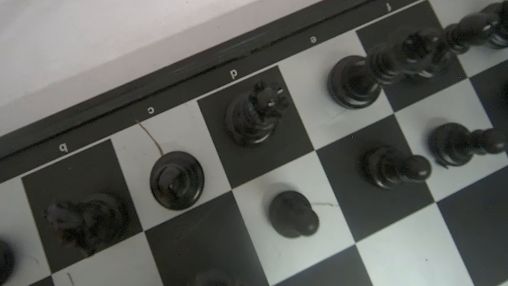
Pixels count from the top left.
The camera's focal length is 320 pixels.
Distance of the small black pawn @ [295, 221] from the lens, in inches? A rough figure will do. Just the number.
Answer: 4
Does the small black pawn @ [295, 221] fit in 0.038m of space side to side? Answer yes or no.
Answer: yes
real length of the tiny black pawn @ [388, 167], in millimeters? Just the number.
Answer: 23
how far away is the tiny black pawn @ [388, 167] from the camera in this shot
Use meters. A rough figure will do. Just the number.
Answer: 0.12
